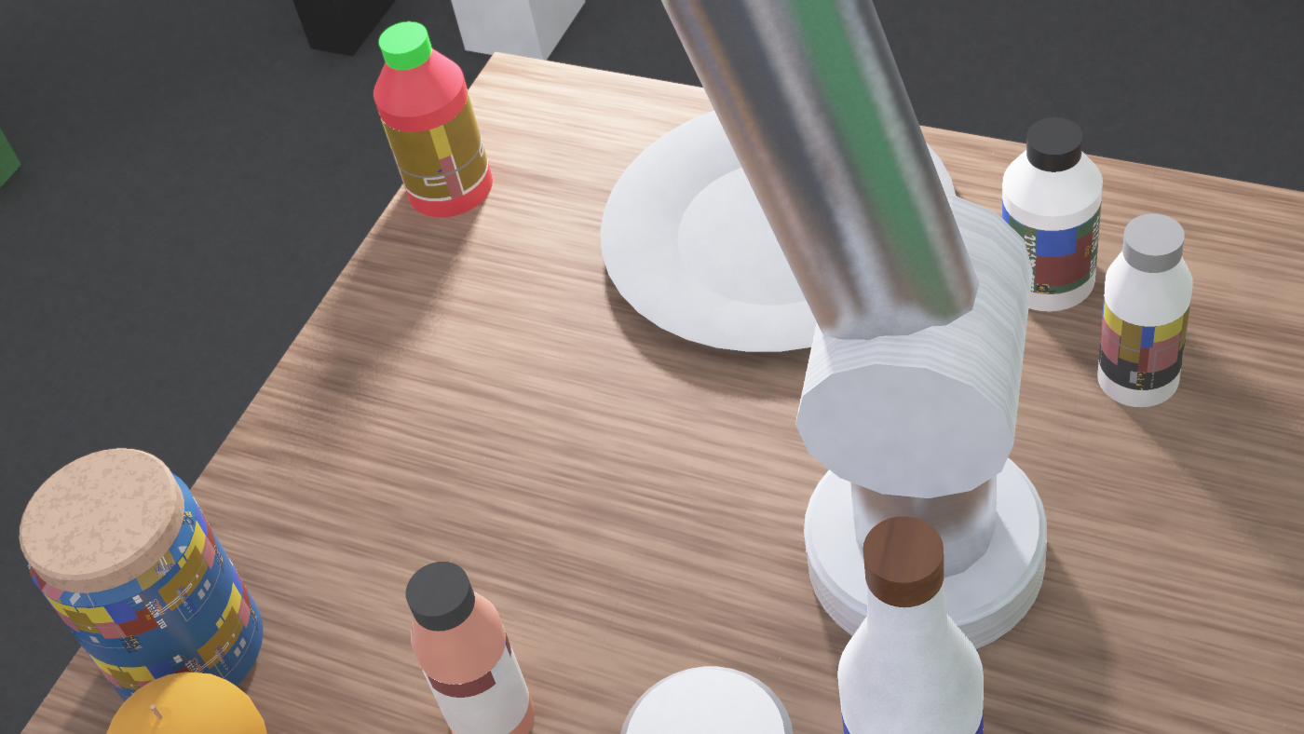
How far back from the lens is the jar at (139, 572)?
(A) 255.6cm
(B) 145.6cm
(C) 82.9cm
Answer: (C)
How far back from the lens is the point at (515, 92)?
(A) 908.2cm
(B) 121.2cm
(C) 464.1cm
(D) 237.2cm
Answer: (B)
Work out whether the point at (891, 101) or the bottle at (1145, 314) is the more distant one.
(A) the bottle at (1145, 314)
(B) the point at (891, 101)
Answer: (A)
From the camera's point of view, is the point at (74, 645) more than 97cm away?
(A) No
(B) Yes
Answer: (B)
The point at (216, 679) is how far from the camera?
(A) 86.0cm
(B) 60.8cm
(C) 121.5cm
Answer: (A)
